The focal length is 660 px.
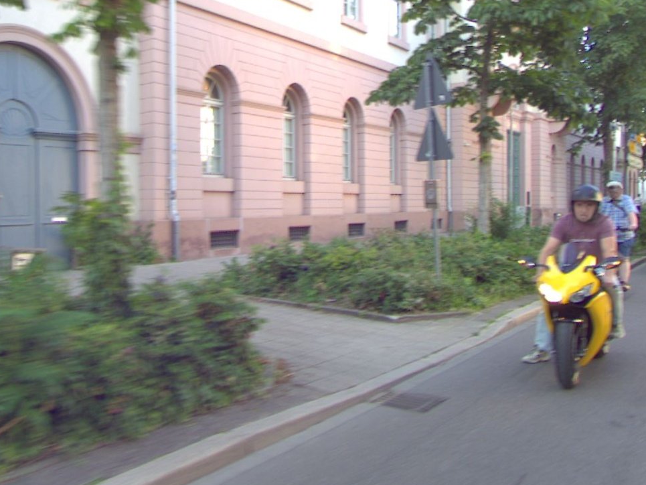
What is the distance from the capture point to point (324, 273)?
1034 cm

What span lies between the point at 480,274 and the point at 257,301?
3.93 meters

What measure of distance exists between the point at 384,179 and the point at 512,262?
34.7ft

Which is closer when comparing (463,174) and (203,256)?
(203,256)

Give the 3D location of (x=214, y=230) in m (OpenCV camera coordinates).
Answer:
(-2.39, -0.26, 14.51)

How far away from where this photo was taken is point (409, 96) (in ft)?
38.1

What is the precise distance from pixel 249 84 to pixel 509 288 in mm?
7722

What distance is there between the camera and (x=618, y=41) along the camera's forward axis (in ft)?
64.5

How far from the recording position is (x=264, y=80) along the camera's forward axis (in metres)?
16.0

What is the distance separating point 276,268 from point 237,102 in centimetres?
615

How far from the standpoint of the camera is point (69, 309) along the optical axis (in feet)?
18.4

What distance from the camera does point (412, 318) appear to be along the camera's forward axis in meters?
8.86

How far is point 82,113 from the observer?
38.9 feet

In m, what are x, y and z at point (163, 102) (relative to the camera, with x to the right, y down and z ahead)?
(-3.21, -2.72, 13.07)

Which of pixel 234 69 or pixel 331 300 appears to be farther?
pixel 234 69

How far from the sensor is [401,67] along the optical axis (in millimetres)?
12668

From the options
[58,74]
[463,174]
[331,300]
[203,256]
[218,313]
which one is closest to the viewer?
[218,313]

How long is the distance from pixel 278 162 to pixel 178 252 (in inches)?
170

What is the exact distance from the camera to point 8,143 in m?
10.7

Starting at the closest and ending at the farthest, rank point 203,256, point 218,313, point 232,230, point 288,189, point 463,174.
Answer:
point 218,313 → point 203,256 → point 232,230 → point 288,189 → point 463,174

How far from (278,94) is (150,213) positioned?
5159 mm

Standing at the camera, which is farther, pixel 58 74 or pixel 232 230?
pixel 232 230

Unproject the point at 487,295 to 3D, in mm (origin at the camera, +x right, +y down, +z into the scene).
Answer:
(2235, 692, 9838)
